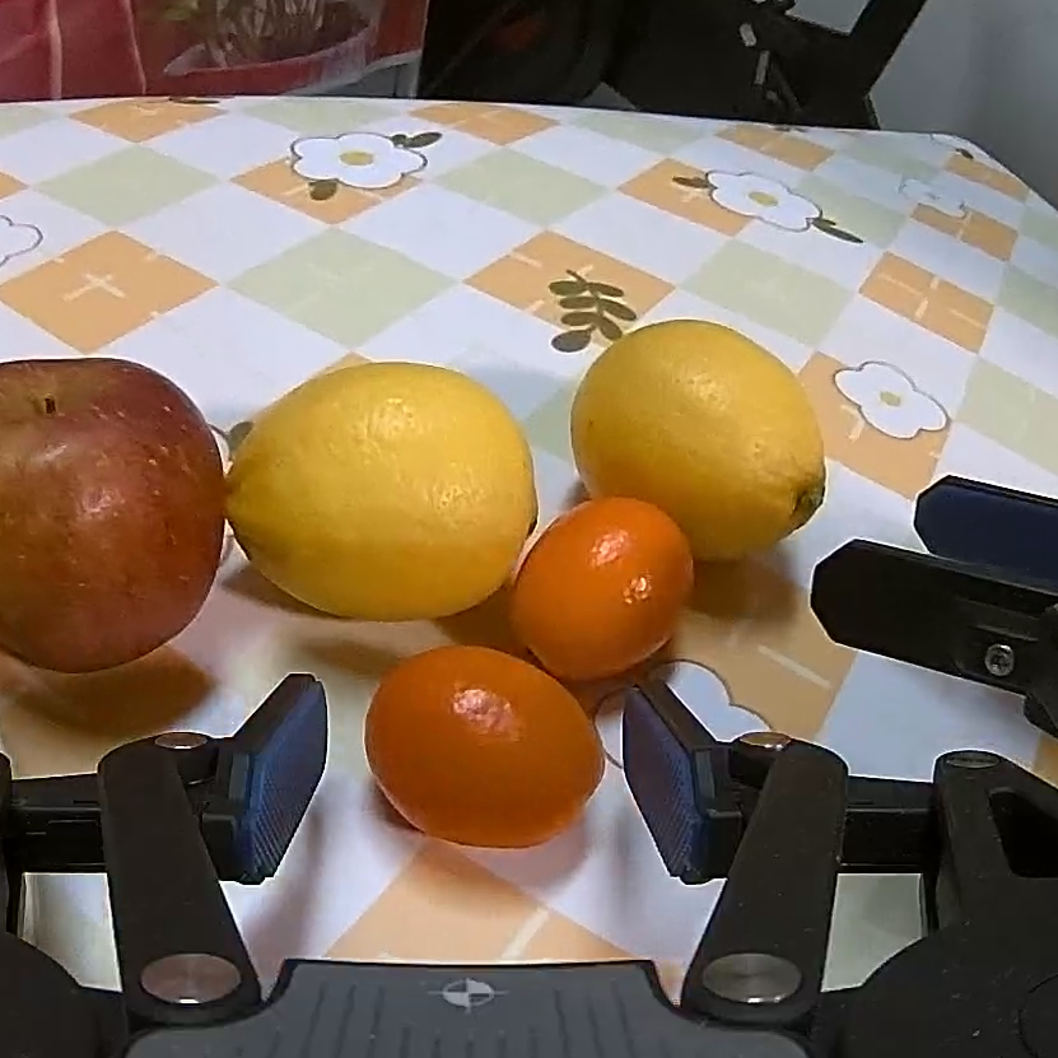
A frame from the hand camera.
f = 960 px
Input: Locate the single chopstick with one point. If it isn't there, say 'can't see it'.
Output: can't see it
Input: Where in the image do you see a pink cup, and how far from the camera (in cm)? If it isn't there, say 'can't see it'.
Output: can't see it
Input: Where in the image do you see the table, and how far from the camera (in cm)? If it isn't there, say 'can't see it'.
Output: (182, 274), 29.8 centimetres
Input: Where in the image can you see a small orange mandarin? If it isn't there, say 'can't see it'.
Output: (481, 746)
